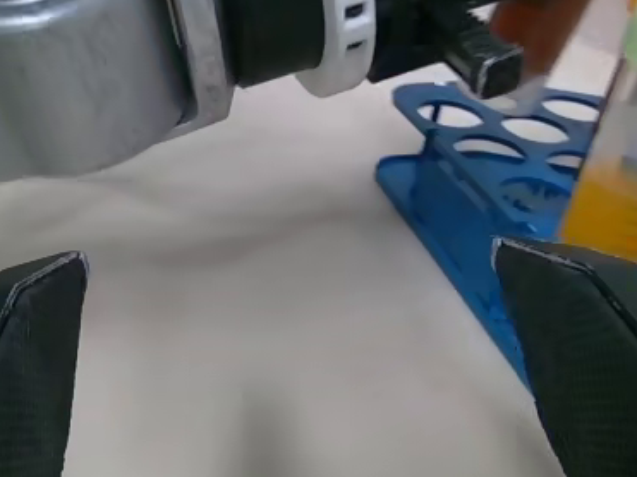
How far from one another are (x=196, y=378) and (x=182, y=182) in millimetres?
120

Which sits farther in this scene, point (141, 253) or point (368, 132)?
point (368, 132)

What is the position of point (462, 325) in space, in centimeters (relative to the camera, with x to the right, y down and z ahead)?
(5.1, 3.1, 25.0)

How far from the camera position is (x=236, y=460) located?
0.606 feet

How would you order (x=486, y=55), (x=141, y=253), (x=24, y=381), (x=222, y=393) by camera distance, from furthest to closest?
1. (x=141, y=253)
2. (x=222, y=393)
3. (x=486, y=55)
4. (x=24, y=381)

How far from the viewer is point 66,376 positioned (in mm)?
88

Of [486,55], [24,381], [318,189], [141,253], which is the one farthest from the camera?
[318,189]

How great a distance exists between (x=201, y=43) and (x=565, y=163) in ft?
0.558

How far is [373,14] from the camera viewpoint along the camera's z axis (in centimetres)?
17.0

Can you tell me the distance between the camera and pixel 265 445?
7.52 inches

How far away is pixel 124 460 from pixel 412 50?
136mm

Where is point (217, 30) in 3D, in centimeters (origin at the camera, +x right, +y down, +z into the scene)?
(-2.4, -5.0, 16.1)

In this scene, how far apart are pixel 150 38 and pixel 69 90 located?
0.88 inches

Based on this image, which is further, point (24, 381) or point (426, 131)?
point (426, 131)

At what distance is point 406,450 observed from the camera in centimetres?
19.8

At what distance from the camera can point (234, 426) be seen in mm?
195

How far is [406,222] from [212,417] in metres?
0.140

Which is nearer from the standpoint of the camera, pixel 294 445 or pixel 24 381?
pixel 24 381

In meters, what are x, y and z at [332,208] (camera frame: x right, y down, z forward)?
(0.005, -0.013, 0.304)

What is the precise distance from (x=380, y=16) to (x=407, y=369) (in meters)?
0.112

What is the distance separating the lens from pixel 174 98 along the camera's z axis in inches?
6.66

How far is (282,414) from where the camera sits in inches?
7.94

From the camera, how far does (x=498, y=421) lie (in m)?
0.214
